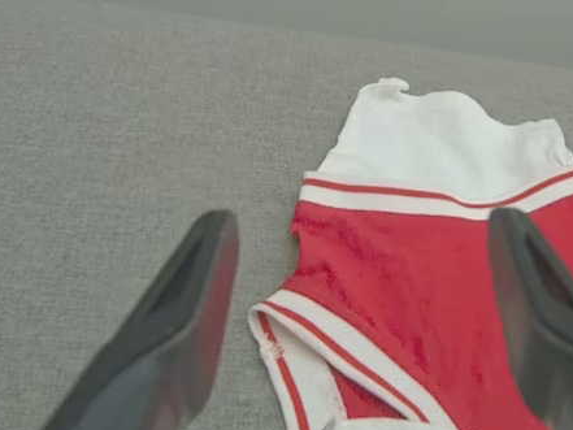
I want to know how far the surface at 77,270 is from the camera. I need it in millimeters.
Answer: approximately 263 millimeters
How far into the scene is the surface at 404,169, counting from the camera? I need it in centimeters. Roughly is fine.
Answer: approximately 32 centimeters
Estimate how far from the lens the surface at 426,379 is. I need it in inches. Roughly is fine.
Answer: approximately 9 inches
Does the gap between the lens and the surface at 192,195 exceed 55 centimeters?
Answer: no
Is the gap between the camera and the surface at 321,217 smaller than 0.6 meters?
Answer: yes
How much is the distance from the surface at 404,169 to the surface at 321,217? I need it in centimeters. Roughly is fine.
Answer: approximately 6 centimeters
